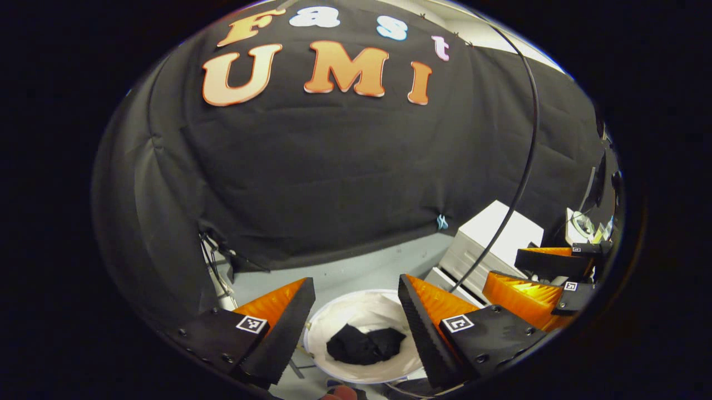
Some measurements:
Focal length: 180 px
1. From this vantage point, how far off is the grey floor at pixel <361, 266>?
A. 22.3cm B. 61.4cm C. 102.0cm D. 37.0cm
C
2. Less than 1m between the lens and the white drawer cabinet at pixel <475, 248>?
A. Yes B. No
A
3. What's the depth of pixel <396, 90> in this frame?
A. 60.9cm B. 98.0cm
A
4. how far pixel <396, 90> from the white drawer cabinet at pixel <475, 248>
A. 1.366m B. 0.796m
B
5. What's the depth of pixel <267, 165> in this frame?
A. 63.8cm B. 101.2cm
A
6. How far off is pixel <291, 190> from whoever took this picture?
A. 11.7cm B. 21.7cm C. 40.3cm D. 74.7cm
D
